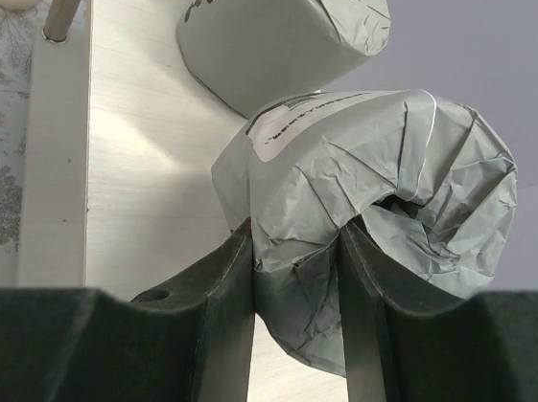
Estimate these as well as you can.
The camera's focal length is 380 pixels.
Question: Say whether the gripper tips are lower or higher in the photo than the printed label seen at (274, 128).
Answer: Lower.

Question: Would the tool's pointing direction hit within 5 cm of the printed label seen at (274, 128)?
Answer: Yes.

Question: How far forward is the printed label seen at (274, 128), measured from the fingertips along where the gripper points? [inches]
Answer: 1.2 in.

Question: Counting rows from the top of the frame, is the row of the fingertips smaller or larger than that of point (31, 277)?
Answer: Smaller.

